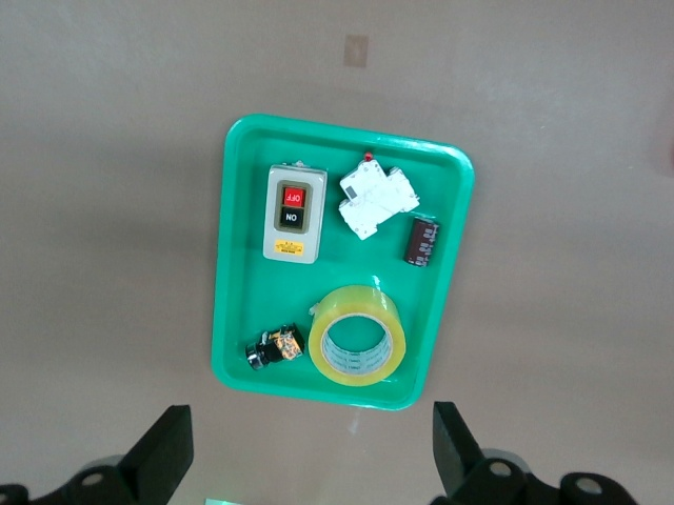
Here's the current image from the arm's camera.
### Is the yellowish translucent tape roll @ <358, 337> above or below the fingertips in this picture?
Above.

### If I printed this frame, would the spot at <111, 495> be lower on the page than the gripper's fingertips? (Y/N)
Y.

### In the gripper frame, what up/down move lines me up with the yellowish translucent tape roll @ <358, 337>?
7.1 centimeters down.

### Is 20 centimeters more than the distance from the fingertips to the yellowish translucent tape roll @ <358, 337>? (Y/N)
N.

